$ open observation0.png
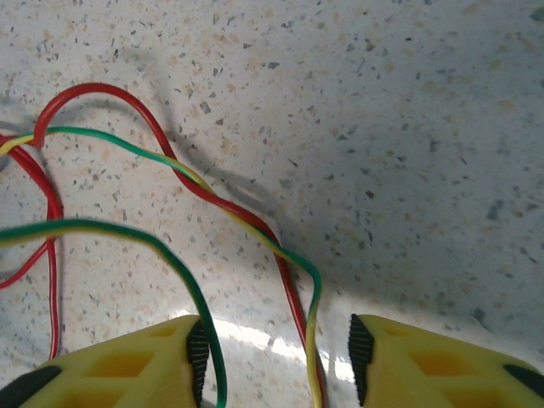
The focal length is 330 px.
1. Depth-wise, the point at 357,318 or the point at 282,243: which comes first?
The closer one is the point at 357,318.
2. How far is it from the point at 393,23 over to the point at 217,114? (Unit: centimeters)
Looks like 6.2 centimetres.
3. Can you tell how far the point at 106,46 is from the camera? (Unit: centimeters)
The point at 106,46 sits about 12.8 centimetres away.
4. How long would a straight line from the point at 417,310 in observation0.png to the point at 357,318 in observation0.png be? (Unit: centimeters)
approx 2.8 centimetres
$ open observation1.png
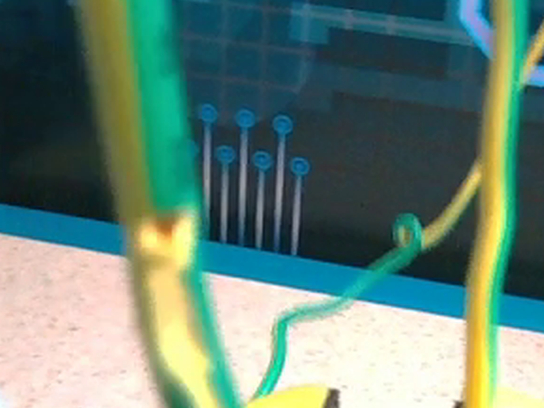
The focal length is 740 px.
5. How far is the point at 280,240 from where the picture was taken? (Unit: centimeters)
It's roughly 73.4 centimetres from the lens.
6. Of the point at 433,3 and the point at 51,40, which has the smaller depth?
The closer one is the point at 433,3.
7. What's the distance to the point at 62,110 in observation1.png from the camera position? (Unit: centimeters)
Roughly 75.1 centimetres from the viewpoint.
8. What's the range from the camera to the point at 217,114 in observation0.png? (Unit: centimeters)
It's about 11.7 centimetres away.
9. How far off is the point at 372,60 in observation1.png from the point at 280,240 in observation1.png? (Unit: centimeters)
Best guess: 20.7 centimetres.
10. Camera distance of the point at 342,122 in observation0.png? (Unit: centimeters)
Estimated at 10.4 centimetres.
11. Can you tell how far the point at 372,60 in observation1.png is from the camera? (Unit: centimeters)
Estimated at 62.8 centimetres.
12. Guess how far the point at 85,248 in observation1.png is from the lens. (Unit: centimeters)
Around 74.7 centimetres.
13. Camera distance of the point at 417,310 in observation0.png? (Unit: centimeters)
Somewhere near 10.4 centimetres.
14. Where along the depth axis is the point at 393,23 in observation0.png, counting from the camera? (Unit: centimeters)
Somewhere near 9.6 centimetres.
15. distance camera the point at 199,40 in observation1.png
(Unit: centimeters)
67.3 centimetres or so.
